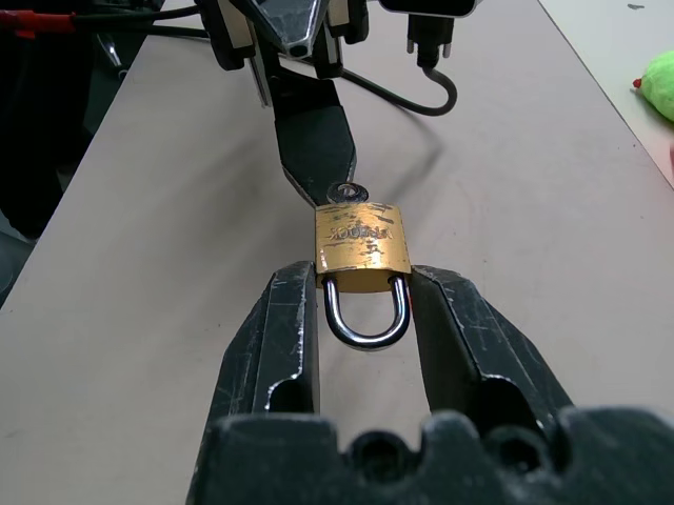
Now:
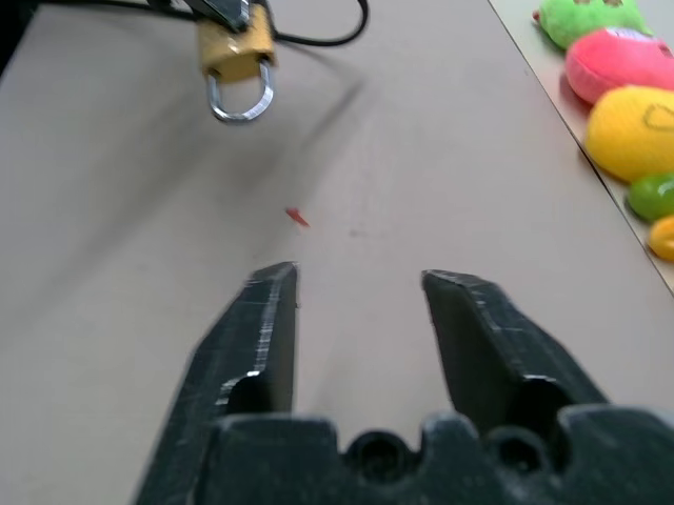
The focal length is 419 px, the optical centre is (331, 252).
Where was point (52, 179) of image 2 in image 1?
[137, 249]
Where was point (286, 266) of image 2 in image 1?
on the gripper
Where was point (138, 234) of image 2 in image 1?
[229, 321]
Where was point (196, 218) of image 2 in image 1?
hidden
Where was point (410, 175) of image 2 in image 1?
[517, 259]
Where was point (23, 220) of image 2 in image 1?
[106, 298]
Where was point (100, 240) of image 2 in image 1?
[188, 327]
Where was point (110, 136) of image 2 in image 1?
[198, 200]
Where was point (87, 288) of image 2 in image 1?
[173, 389]
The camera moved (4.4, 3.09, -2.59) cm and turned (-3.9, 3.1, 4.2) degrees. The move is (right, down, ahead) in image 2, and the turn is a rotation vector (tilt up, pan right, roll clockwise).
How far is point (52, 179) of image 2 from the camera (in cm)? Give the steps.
In image 1: (137, 249)
Lens distortion: small
Without the rotation = (137, 249) rotated by (3.9, -3.1, -4.2) degrees = (108, 235)
Parallax in x = 108 - 52 = 56 px
Pixels from centre = 108 - 331 = -223 px
Depth = (focal length · move right - pixels from centre · move ahead) / parallax = (419 · 4.4 - (-223) · (-2.59)) / 56 = (1843.6 - 577.57) / 56 = 1266.03 / 56 = 22.6 cm
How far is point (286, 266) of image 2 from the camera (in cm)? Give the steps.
In image 1: it moves with the camera, so can't triangulate
Depth ≈ 9.8 cm
